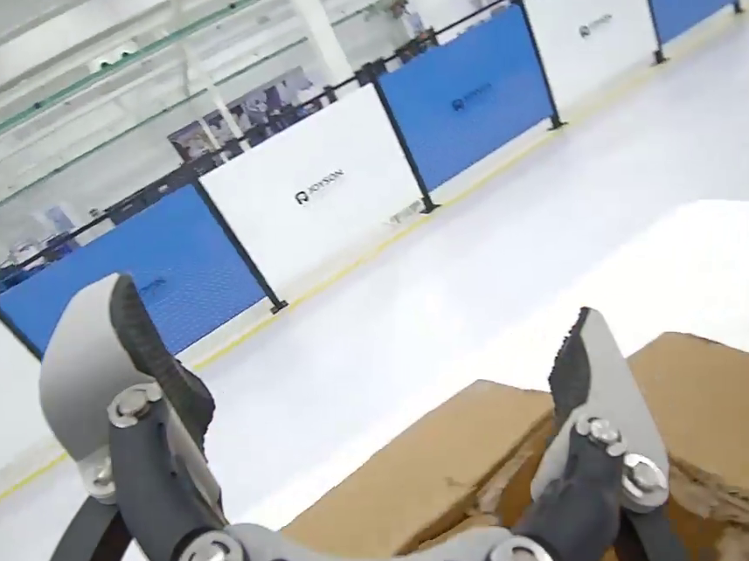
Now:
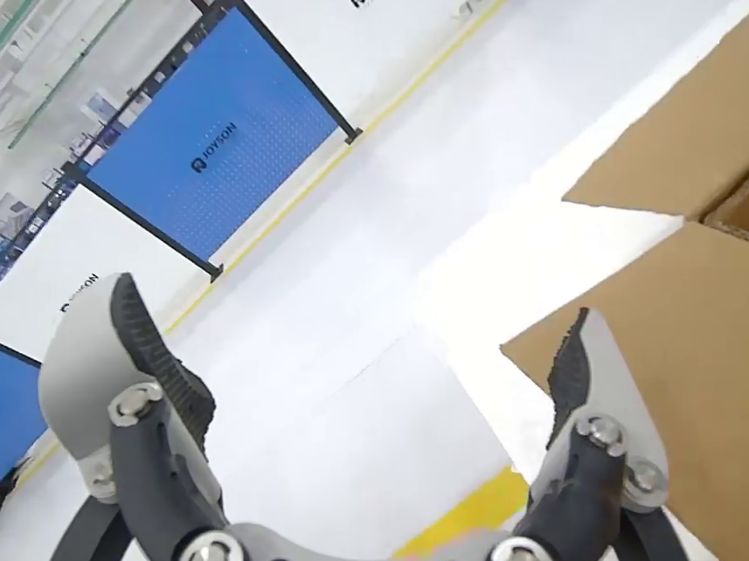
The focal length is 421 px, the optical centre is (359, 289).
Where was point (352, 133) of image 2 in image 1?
[278, 304]
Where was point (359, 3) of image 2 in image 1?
[302, 201]
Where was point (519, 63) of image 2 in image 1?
[427, 277]
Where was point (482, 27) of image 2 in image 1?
[407, 237]
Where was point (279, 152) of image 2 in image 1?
[204, 307]
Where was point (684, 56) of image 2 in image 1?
[461, 371]
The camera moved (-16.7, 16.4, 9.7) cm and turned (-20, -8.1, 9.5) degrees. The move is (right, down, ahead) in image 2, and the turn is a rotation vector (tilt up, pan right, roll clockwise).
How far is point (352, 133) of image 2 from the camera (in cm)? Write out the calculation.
In image 1: (278, 304)
Lens distortion: small
With the camera's turn undone = (278, 304) rotated by (20, 8.1, -9.5) degrees = (328, 163)
Disparity in y = 163 - 133 = 30 px
Pixels from centre = 163 - 289 = -126 px
Depth = (focal length × move down - pixels from centre × move ahead) / disparity = (421 × 16.4 - (-126) × 9.7) / 30 = (6904.4 - (-1222.2)) / 30 = 8126.6 / 30 = 270.9 cm
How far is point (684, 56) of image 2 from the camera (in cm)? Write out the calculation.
In image 1: (461, 371)
Lens distortion: too large to triangulate
Depth by eye ≈ 49.3 cm
